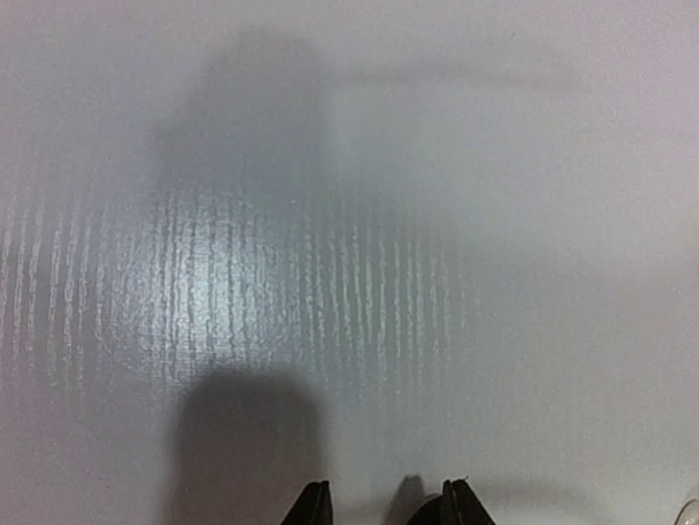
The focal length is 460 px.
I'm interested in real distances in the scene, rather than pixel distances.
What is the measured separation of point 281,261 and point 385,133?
0.05 m

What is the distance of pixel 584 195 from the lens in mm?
155

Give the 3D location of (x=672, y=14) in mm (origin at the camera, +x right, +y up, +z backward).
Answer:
(223, 176, -231)

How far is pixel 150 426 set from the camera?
0.10 meters

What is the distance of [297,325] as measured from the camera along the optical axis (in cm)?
11.6

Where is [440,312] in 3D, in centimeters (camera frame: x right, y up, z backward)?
(2.6, -1.4, -12.8)

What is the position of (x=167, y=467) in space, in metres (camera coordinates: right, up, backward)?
(-0.046, -0.050, -0.099)

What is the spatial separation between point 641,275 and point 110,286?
183 mm

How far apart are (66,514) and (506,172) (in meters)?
0.17

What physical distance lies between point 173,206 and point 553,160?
0.426 feet

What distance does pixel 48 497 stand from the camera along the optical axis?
8.8 cm

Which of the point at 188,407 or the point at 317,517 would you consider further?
the point at 188,407

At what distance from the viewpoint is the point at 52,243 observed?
10.3 cm

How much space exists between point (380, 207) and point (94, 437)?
0.10 meters

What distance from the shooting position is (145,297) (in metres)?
0.11

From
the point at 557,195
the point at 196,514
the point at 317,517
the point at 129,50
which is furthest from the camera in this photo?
the point at 557,195

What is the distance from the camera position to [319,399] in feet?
0.37

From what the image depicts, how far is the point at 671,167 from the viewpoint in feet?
0.59

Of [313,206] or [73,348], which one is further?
[313,206]

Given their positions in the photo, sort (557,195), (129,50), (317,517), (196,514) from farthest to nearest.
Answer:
(557,195) > (129,50) > (196,514) > (317,517)

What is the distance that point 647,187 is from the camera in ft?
0.56

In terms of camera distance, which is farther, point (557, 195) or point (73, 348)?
point (557, 195)

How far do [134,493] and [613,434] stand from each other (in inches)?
5.99
